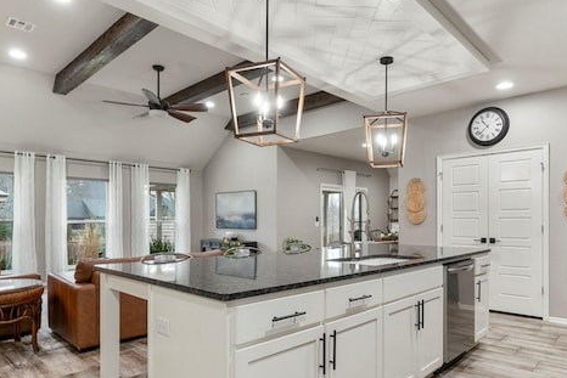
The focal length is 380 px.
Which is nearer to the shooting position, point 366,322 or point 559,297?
point 366,322

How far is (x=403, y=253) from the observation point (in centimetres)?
308

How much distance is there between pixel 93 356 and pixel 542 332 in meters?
4.49

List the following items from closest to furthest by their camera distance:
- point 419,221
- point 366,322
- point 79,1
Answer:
point 366,322 < point 79,1 < point 419,221

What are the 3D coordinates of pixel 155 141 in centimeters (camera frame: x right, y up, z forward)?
(-249, 90, 763)

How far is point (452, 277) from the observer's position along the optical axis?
9.36 feet

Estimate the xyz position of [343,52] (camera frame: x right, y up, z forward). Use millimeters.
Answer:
(579, 1279, 3632)

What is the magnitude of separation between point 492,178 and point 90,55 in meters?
5.16

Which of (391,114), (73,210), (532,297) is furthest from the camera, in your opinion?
(73,210)

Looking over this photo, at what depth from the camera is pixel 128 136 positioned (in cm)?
725

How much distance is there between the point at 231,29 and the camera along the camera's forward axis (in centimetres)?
320

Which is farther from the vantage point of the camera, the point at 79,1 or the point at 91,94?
the point at 91,94

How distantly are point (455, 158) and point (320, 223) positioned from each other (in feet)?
11.4

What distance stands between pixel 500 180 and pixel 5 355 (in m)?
5.67

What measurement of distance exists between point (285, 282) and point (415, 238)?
4.39 metres

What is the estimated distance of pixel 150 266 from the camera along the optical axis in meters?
2.26

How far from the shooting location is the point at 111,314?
2.30 m

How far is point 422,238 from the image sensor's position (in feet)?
18.0

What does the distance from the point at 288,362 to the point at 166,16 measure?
8.42 feet

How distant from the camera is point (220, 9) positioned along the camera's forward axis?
2.95m

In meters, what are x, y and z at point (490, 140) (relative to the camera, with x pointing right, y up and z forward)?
(2.73, 0.63, 4.84)

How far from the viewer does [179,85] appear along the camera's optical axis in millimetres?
5864

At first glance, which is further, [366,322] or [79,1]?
[79,1]
